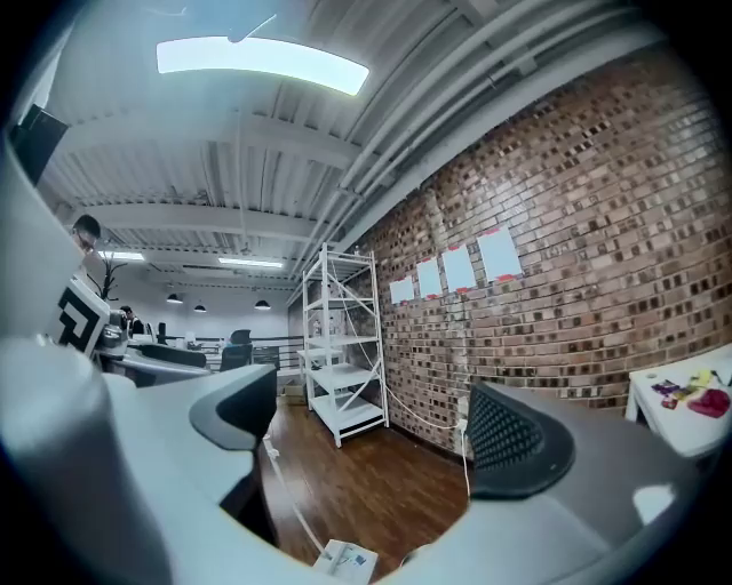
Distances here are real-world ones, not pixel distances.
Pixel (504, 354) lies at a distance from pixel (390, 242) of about 1.41 metres.
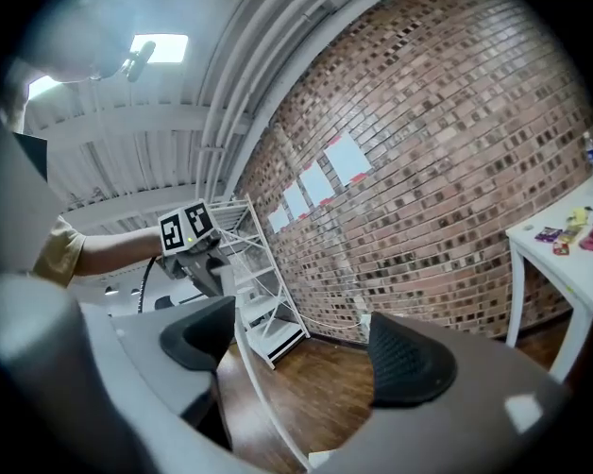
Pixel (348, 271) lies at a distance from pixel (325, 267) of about 0.22 metres.
